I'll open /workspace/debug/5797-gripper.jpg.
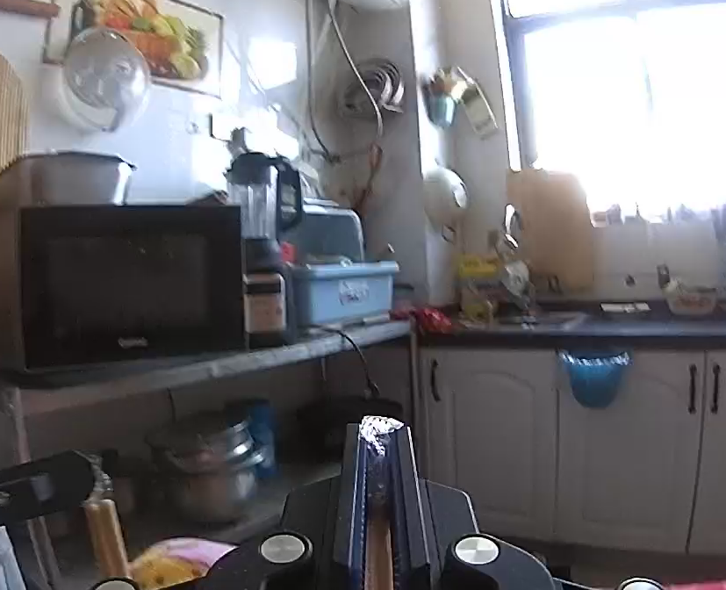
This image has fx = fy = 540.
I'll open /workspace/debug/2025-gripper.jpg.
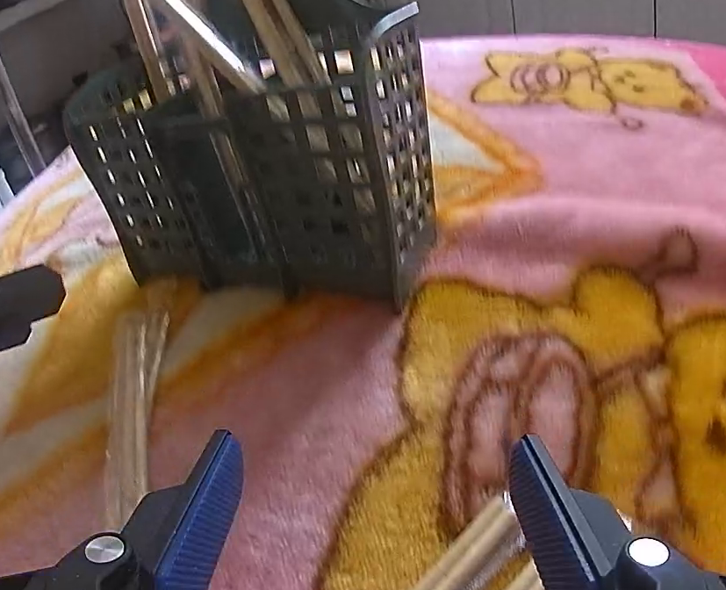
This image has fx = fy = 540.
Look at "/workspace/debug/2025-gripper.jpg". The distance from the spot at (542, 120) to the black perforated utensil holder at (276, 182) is 24 cm.
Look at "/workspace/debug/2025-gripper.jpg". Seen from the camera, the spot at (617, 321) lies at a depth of 21 cm.
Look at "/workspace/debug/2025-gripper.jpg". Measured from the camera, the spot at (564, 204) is 27 cm away.
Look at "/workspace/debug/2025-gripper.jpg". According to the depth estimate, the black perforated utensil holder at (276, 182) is 23 cm from the camera.
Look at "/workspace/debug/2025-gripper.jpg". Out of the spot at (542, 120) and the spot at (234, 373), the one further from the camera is the spot at (542, 120).
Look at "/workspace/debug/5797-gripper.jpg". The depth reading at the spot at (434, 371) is 162 cm.
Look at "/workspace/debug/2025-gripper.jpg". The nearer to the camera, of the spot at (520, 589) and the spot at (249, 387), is the spot at (520, 589).
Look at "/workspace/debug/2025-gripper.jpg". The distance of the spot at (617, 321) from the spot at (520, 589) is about 12 cm.
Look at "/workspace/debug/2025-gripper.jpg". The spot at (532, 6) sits 131 cm from the camera.
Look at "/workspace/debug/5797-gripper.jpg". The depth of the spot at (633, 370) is 127 cm.
